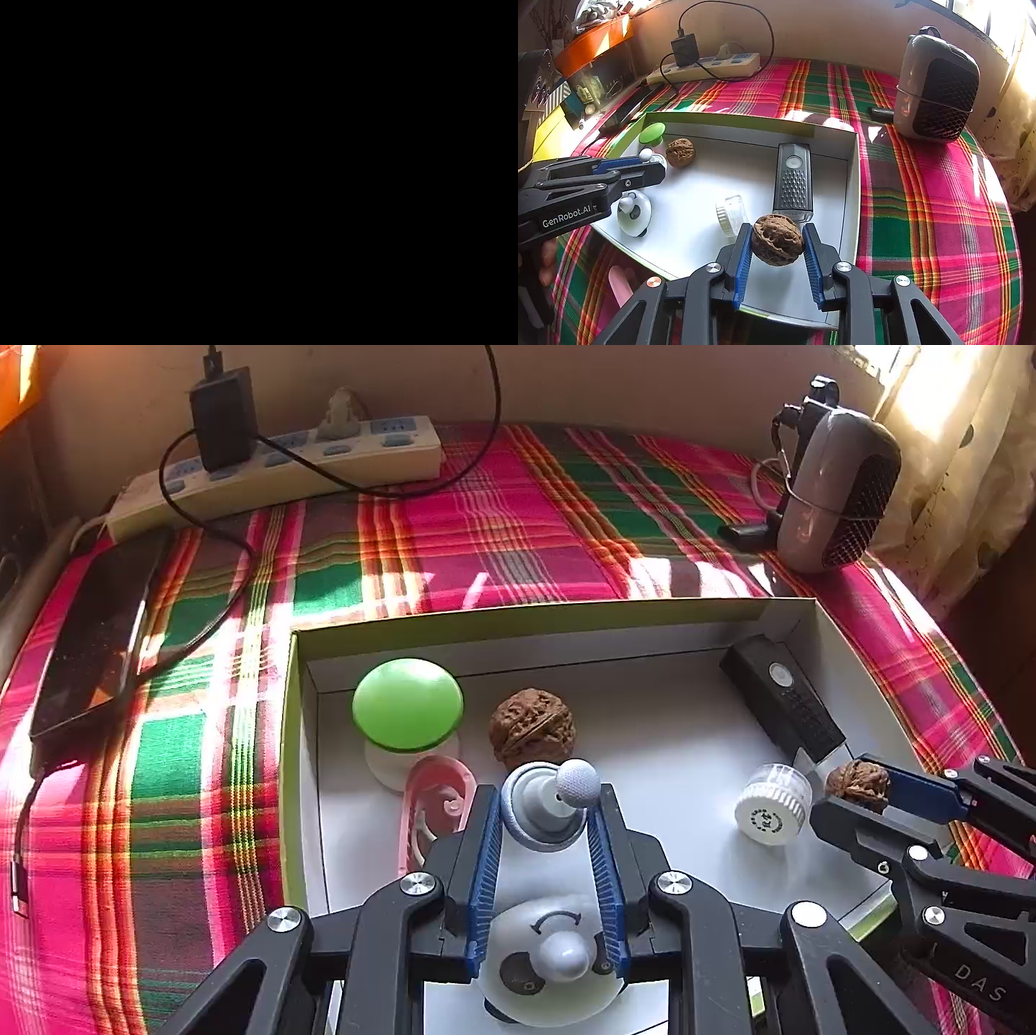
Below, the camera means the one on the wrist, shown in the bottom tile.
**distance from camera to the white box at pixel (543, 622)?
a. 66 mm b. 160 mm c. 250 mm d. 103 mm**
b

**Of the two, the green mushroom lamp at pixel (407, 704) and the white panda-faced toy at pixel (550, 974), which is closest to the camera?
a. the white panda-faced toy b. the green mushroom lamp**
a

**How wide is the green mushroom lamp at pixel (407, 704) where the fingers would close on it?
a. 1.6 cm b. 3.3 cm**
b

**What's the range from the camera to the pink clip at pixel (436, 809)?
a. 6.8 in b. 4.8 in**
b

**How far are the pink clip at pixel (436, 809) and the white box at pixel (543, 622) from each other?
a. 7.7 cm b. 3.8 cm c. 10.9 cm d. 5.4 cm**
a

